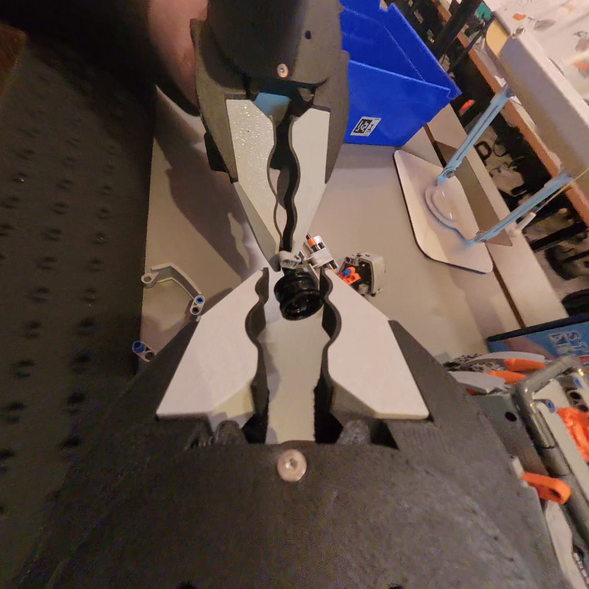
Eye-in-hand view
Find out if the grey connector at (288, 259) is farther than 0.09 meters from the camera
Yes.
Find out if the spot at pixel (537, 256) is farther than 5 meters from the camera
No.
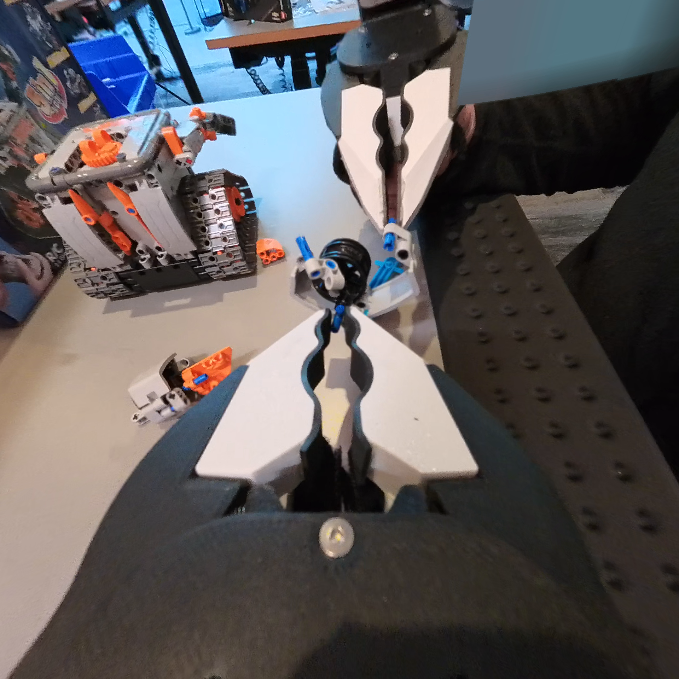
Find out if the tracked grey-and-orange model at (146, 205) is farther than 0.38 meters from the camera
No.
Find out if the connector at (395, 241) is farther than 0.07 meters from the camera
Yes.
